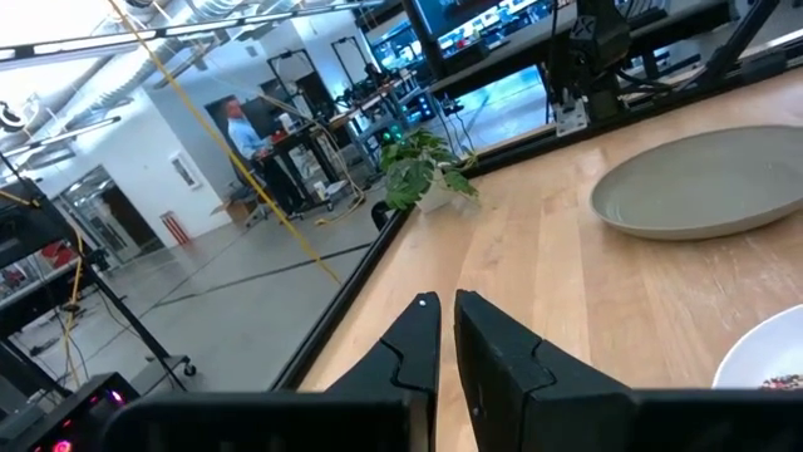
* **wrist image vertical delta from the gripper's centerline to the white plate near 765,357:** down: 8.9 centimetres
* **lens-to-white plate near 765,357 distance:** 22.6 centimetres
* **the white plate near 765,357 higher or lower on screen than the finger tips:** lower
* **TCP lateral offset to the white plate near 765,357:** right: 19.2 centimetres
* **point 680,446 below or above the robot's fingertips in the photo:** below
